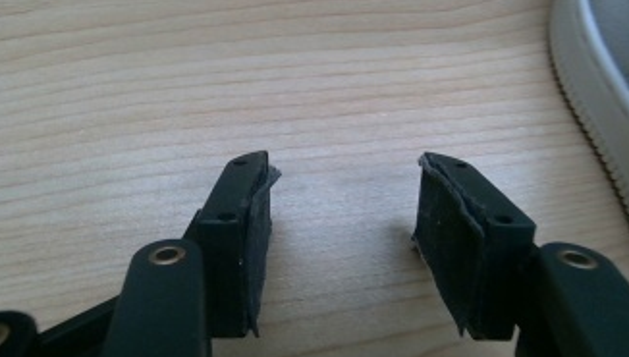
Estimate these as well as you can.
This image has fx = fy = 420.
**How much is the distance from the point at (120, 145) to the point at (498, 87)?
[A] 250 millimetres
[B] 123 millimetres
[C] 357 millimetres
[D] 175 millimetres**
[B]

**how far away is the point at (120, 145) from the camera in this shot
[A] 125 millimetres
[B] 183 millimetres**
[A]

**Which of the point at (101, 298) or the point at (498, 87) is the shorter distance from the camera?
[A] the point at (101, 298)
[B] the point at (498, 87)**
[A]

